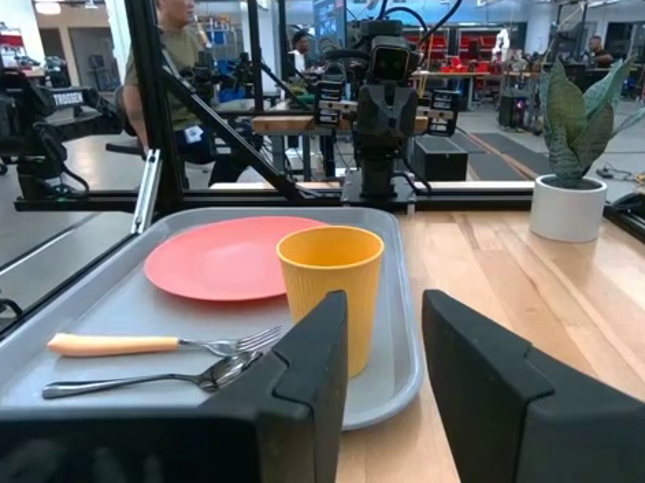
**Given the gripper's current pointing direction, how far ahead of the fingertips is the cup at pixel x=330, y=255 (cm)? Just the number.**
24.8

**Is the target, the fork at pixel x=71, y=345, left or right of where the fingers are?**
left

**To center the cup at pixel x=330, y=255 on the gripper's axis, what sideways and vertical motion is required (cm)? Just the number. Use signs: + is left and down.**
(2.8, 8.8)

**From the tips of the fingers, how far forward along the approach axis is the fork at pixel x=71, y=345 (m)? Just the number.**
0.227

